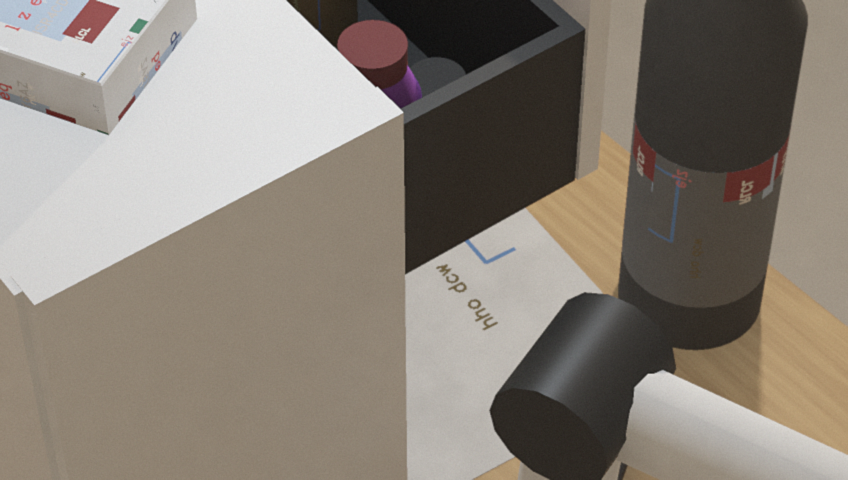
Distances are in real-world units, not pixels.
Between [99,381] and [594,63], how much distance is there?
10.71 inches

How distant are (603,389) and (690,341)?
0.491 metres

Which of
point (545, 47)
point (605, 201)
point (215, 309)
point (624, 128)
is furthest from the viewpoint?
point (624, 128)

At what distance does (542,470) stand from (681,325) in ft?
1.502

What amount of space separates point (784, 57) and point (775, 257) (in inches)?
46.34

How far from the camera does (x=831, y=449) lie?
930mm

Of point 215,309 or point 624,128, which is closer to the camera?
point 215,309

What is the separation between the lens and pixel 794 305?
1.419 metres

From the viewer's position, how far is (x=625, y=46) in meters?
2.596

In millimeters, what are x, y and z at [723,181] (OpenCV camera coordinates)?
(166, -32, 1284)

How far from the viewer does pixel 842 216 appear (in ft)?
7.955

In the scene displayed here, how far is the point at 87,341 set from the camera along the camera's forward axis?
885 millimetres

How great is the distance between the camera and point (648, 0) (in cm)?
125.3

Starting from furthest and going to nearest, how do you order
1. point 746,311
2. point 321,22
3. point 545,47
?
point 746,311, point 321,22, point 545,47

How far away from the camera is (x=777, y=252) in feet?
7.846

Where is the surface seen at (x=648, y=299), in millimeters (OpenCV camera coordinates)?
(133, 35, 1377)

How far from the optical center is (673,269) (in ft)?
4.415

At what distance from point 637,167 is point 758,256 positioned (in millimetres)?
95

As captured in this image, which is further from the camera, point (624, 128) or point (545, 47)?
point (624, 128)

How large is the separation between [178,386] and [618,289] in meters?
0.527

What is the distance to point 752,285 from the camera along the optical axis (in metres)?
1.370

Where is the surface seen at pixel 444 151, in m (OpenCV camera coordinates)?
(0.009, -0.038, 1.004)

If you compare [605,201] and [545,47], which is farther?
[605,201]
